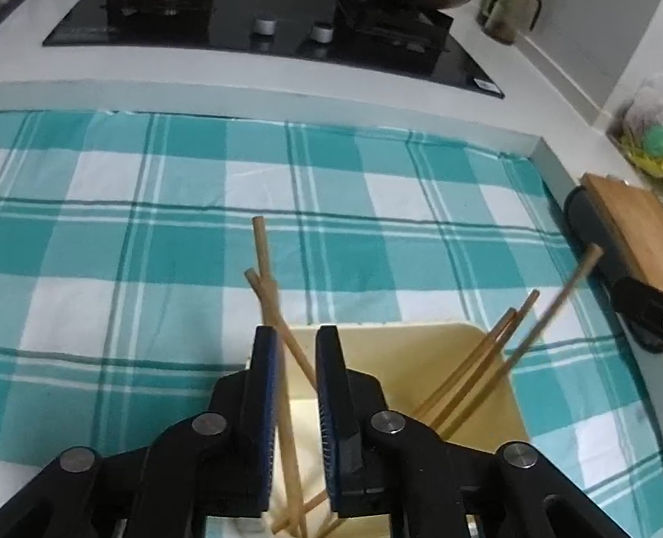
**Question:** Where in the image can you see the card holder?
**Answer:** The camera can't see the card holder from here.

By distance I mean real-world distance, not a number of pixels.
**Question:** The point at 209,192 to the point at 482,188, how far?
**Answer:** 14.8 inches.

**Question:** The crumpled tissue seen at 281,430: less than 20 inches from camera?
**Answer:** I'd need a view that shows the crumpled tissue, and this one doesn't.

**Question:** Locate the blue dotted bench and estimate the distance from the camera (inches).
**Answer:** I can't see the blue dotted bench here.

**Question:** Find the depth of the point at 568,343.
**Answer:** 17.8 inches.

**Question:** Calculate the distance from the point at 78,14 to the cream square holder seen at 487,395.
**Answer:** 29.2 inches.

